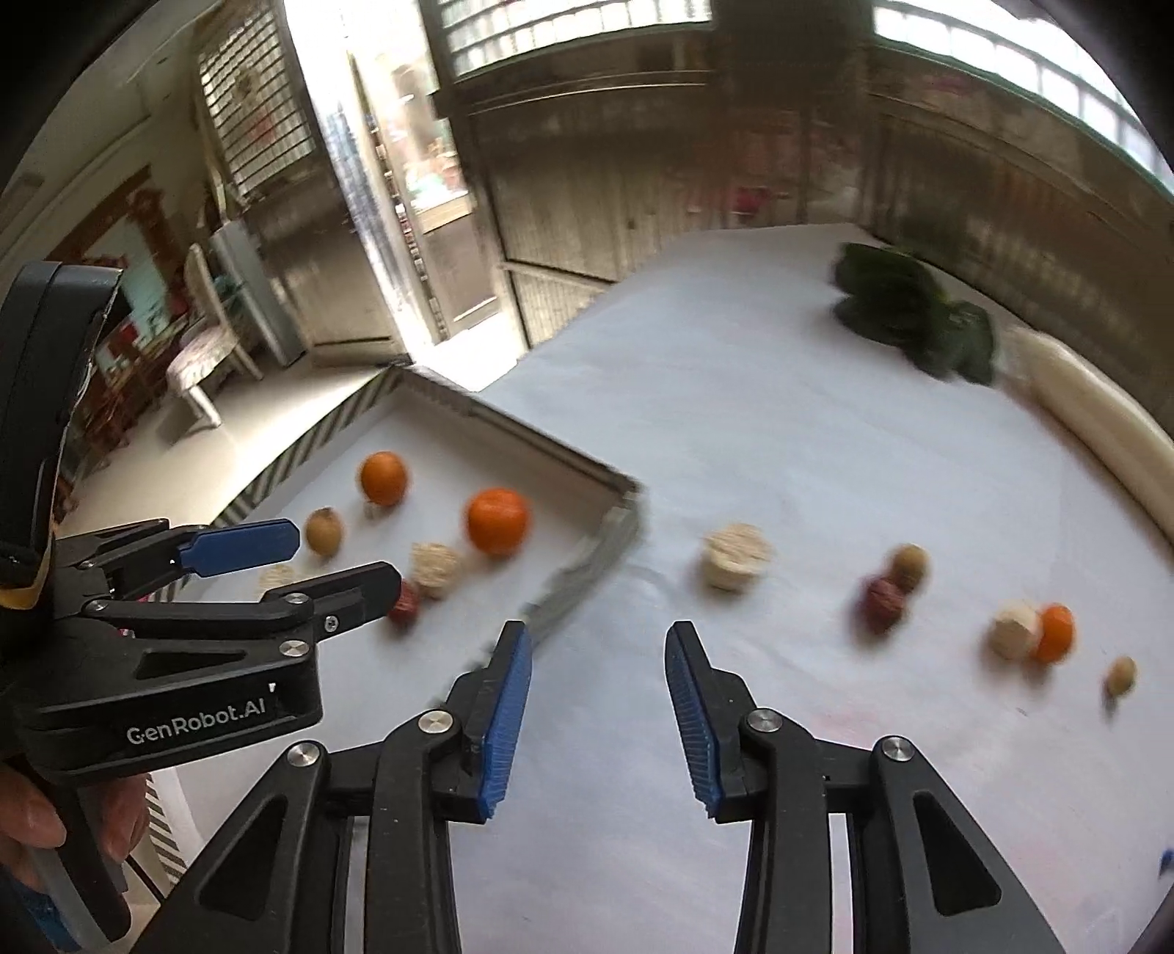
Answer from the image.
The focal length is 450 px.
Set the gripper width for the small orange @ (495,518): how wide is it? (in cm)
3.0 centimetres
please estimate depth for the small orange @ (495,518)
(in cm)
20.7 centimetres
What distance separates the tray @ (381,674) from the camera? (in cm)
19.5 centimetres
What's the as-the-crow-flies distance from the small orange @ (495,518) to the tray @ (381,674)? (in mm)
96 millimetres
